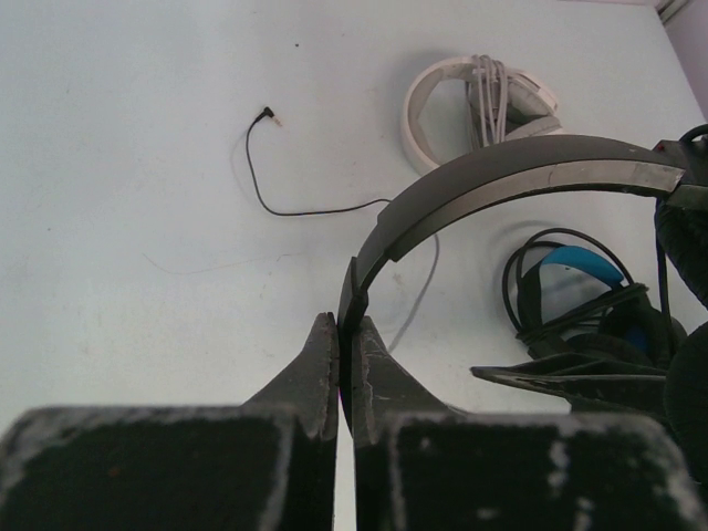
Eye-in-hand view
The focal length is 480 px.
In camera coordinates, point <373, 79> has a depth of 63.4 cm.
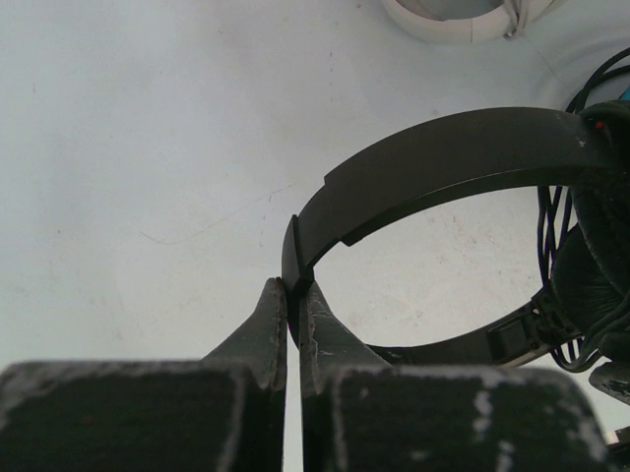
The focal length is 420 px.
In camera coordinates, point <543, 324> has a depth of 19.2 cm.
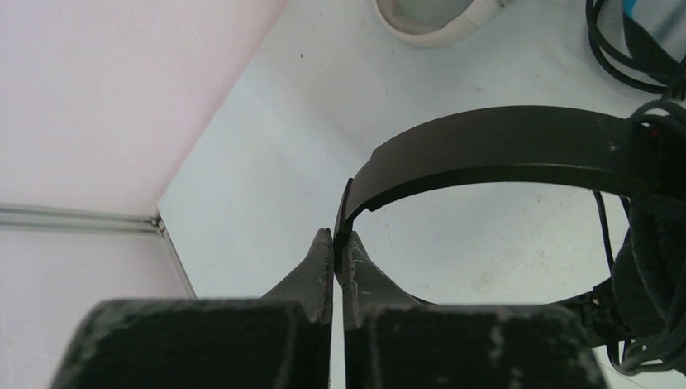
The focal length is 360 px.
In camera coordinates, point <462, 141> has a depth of 10.1 cm.
